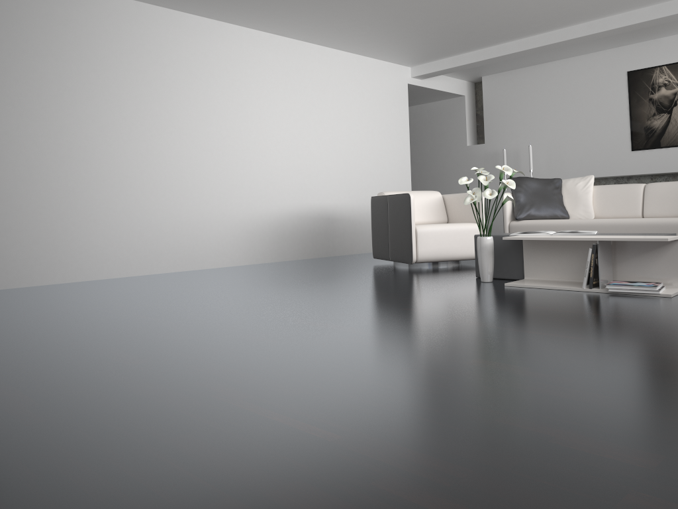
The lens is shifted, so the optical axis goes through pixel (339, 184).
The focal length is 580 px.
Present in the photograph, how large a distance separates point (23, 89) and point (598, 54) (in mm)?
6636

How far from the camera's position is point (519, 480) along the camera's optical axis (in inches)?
42.3

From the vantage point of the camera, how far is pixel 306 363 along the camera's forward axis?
196 cm

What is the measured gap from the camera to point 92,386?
1.76 meters

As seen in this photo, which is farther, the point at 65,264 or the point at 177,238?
the point at 177,238

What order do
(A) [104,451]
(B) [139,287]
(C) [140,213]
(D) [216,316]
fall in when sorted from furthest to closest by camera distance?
(C) [140,213]
(B) [139,287]
(D) [216,316]
(A) [104,451]

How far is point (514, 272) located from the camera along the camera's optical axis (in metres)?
4.07

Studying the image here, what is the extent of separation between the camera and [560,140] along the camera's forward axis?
26.0ft

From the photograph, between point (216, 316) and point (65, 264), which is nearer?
point (216, 316)

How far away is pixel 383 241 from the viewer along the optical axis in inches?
217

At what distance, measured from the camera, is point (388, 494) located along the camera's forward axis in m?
1.03

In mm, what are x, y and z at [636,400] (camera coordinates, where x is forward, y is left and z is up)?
(1491, -761, -552)

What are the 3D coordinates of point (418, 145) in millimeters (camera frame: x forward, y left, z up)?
(9671, -1313, 646)

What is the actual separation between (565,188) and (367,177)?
2425 millimetres

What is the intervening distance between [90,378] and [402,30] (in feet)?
17.6

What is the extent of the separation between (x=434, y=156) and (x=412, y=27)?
11.2ft

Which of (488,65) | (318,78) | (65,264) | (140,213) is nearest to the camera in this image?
(65,264)

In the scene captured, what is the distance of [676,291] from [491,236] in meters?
1.18

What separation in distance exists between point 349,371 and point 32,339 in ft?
4.97

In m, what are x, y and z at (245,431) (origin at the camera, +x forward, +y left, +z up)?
(1.36, 0.22, -0.57)

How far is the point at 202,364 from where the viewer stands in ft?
6.54

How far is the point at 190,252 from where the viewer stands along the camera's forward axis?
5574 millimetres

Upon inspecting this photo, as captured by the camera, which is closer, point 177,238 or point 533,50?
point 177,238
